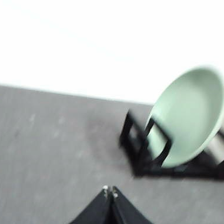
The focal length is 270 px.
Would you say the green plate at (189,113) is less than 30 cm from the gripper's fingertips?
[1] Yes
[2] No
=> [2] No
